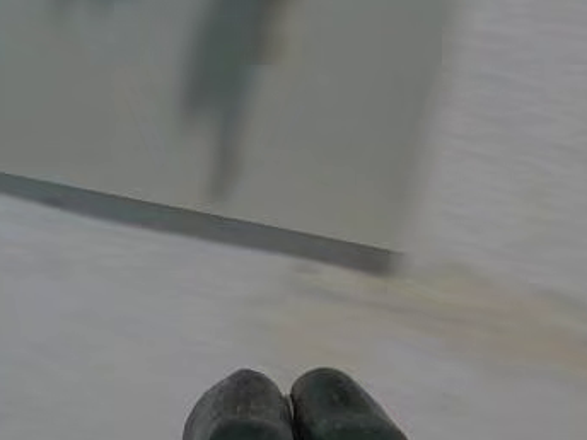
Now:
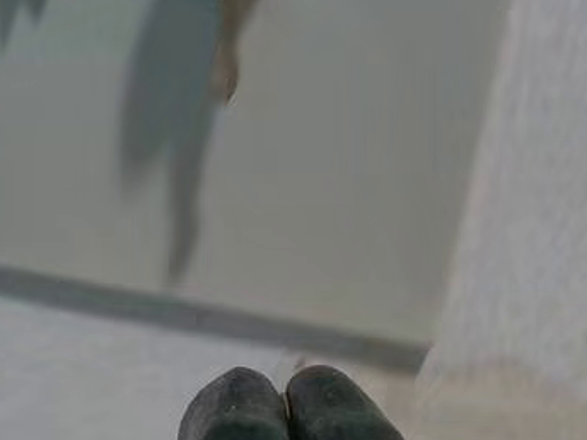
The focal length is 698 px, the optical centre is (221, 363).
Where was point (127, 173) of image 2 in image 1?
[185, 117]
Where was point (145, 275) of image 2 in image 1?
[192, 195]
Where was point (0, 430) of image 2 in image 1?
[67, 324]
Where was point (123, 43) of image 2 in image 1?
[190, 20]
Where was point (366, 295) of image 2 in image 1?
[359, 215]
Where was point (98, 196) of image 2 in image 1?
[162, 135]
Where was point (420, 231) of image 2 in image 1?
[400, 166]
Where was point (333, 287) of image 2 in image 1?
[335, 208]
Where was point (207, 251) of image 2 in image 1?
[243, 179]
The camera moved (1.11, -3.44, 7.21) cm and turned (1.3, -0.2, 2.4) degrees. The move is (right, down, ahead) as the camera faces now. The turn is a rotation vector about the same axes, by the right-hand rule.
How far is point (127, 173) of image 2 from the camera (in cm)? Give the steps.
Same point in image 1: (185, 117)
Lens distortion: small
Corrected for the turn = (185, 117) rotated by (-1.3, 0.2, -2.4) degrees = (178, 136)
Shift in x = 178 − 127 = 51 px
Pixels from centre = 178 − 221 = -43 px
Depth = (focal length × move right − pixels from centre × move ahead) / shift = (698 × 1.11 − (-43) × 7.21) / 51 = (774.78 − (-310.03)) / 51 = 1084.81 / 51 = 21.3 cm
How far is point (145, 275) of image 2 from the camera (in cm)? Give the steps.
Same point in image 1: (192, 195)
Lens distortion: small
Corrected for the turn = (192, 195) rotated by (-1.3, 0.2, -2.4) degrees = (188, 213)
Shift in y = 213 − 275 = -62 px
Pixels from centre = 213 − 363 = -150 px
Depth = (focal length × move down − pixels from centre × move ahead) / shift = (698 × (-3.44) − (-150) × 7.21) / (-62) = (-2401.12 − (-1081.5)) / (-62) = -1319.62 / (-62) = 21.3 cm
